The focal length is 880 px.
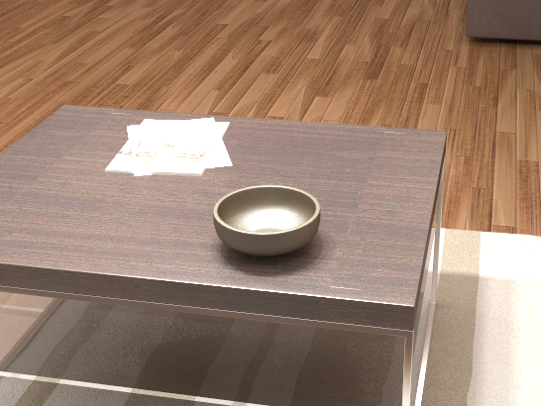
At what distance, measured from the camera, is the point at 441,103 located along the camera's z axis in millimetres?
4080

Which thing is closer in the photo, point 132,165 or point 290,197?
point 290,197

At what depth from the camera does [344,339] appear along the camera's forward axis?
2010 millimetres

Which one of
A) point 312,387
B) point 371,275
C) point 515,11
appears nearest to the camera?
point 371,275

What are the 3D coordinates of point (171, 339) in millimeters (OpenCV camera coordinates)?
(-225, 313, 2036)

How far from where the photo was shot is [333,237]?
6.06 feet

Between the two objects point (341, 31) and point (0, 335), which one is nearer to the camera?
point (0, 335)

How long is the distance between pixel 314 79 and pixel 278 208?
261 cm

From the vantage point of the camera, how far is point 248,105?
412 centimetres

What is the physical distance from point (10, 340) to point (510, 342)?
1.31 m

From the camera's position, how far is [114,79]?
4.50 m

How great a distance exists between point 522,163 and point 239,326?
181 cm

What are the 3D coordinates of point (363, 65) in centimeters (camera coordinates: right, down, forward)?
(49, -72, 460)

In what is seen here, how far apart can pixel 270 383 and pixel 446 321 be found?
2.64 feet

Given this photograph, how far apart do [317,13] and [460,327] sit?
345 cm

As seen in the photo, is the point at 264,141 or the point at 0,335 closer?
the point at 0,335

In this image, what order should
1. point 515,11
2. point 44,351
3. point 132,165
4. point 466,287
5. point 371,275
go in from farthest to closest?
point 515,11, point 466,287, point 132,165, point 44,351, point 371,275

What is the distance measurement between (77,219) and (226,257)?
382 millimetres

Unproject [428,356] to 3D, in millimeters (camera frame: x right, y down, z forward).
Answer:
(428, 418, 2361)

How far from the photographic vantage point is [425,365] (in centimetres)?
232

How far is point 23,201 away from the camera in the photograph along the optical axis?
204cm

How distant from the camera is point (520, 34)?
475 cm

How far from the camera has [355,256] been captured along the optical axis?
1770 millimetres
